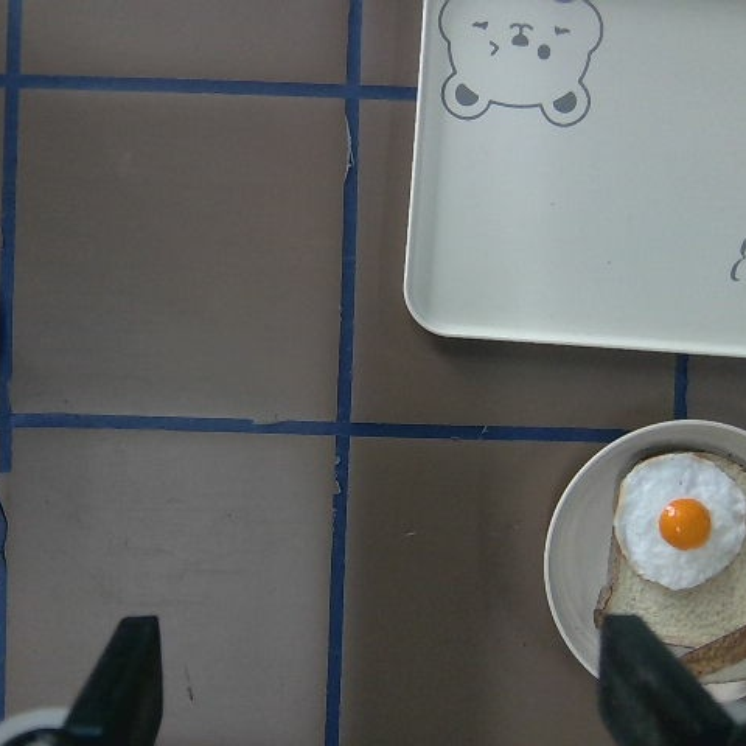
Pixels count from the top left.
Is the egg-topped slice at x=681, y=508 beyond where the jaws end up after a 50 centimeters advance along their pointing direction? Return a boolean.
False
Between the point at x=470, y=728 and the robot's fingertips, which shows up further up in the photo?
The robot's fingertips
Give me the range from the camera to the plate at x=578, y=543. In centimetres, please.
50.7 centimeters
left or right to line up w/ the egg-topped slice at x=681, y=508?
Right
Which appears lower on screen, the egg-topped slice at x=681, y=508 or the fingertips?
The fingertips
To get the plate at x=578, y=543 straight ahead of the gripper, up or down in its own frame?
Down
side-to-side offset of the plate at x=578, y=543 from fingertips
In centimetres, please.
17.1 centimeters right
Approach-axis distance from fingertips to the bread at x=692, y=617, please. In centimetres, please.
32.3 centimeters
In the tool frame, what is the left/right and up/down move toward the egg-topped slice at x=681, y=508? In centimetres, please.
23.1 centimeters right, 6.6 centimeters down
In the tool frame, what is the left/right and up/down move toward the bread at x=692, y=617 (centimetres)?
24.7 centimeters right, 14.5 centimeters down
